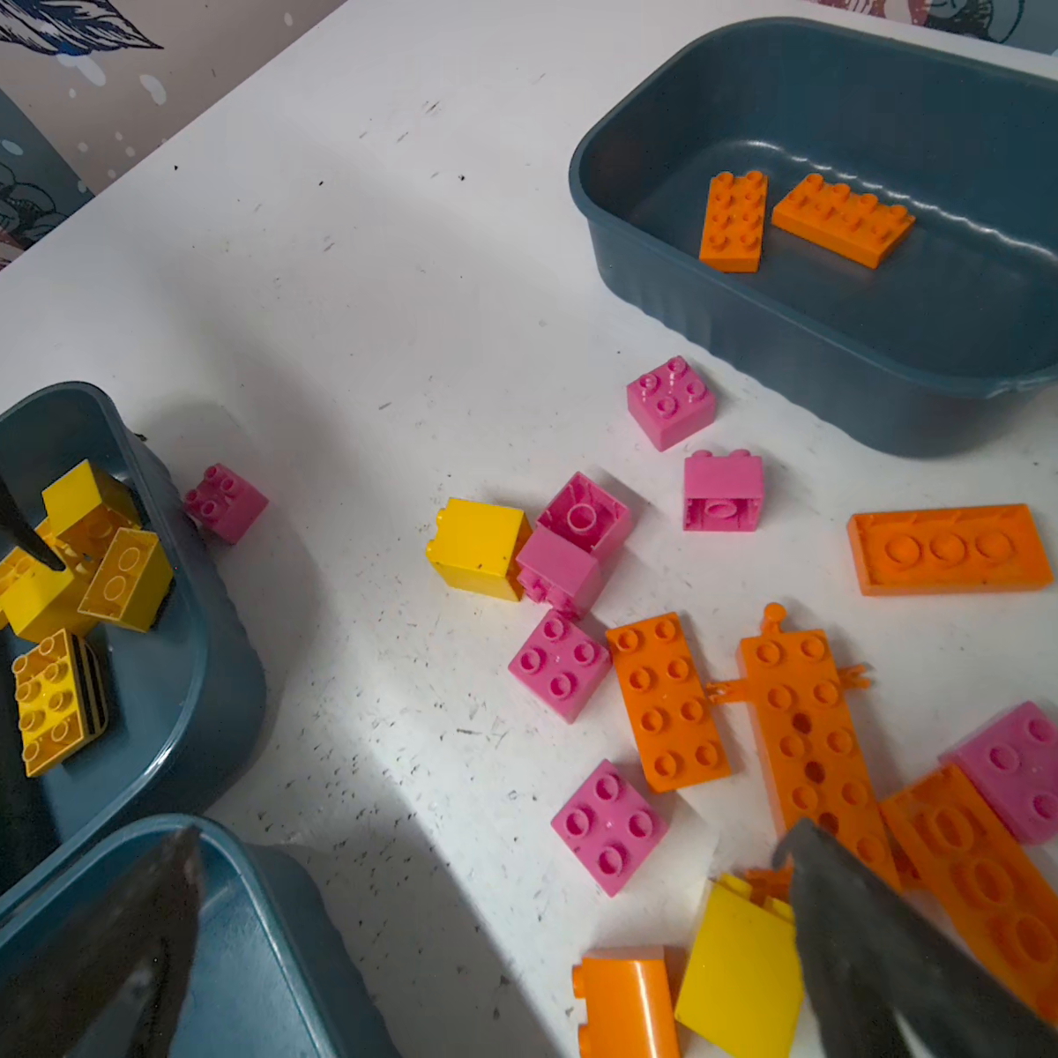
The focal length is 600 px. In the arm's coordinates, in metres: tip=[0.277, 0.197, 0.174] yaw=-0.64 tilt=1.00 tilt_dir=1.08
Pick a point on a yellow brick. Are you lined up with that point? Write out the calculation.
Yellow brick: pixel (740, 972)
Where the gripper would land if lowered vertically: (585, 869)
Error right in the image ≈ 0.046 m
Error up in the image ≈ -0.027 m
Image right, in the arm's axes = (cos(yaw), sin(yaw)) = (cos(-0.64), sin(-0.64)) = (0.802, -0.597)
Image up, in the arm's axes = (-sin(yaw), cos(yaw)) = (0.597, 0.802)
Move = error right × image right + error up × image up = 0.046 × (0.802, -0.597) + (-0.027) × (0.597, 0.802) = (0.021, -0.049) m
Target = tip + move = (0.277, 0.197) + (0.021, -0.049) = (0.298, 0.148) m
Distance to move = √(0.021² + (-0.049)²) = 0.053 m
Lined up (within 0.02 m)? 0.053 ≥ 0.02, so no
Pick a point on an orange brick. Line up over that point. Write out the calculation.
Orange brick: pixel (629, 998)
Where the gripper would land if lowered vertically: (585, 869)
Error right in the image ≈ 0.011 m
Error up in the image ≈ -0.034 m
Image right, in the arm's axes = (cos(yaw), sin(yaw)) = (cos(-0.64), sin(-0.64)) = (0.802, -0.597)
Image up, in the arm's axes = (-sin(yaw), cos(yaw)) = (0.597, 0.802)
Move = error right × image right + error up × image up = 0.011 × (0.802, -0.597) + (-0.034) × (0.597, 0.802) = (-0.011, -0.034) m
Target = tip + move = (0.277, 0.197) + (-0.011, -0.034) = (0.266, 0.163) m
Distance to move = √((-0.011)² + (-0.034)²) = 0.036 m
Lined up before moving (within 0.02 m)? 0.036 ≥ 0.02, so no
